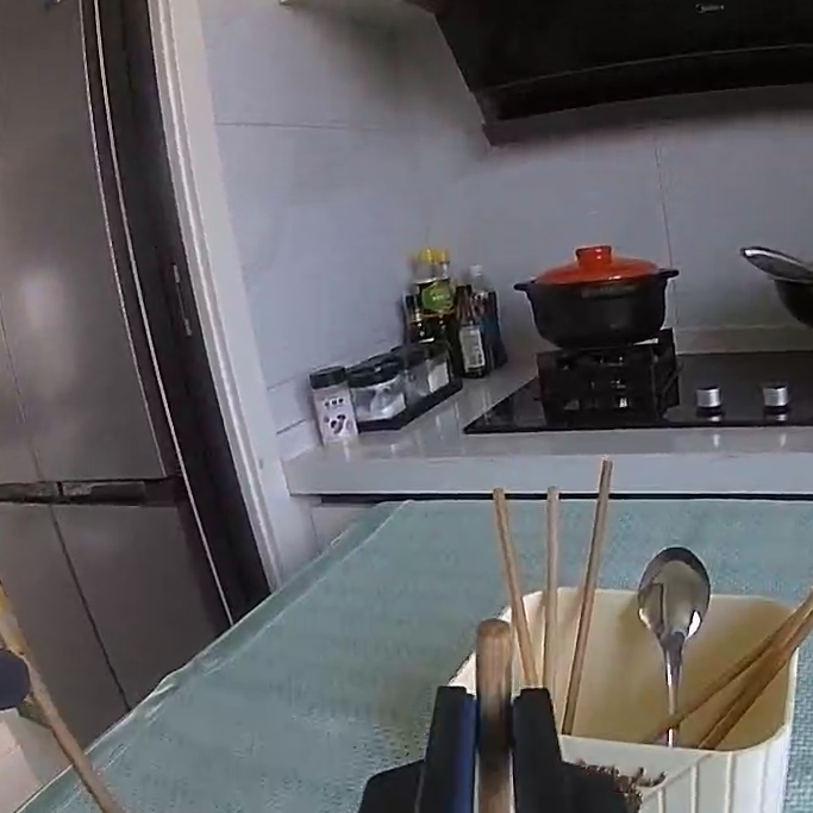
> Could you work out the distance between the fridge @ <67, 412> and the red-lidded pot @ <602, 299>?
about 91.4 centimetres
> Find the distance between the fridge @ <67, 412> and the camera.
about 111.9 centimetres
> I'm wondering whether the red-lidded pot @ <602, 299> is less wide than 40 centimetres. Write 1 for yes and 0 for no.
1
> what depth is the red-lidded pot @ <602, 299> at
about 99.6 centimetres
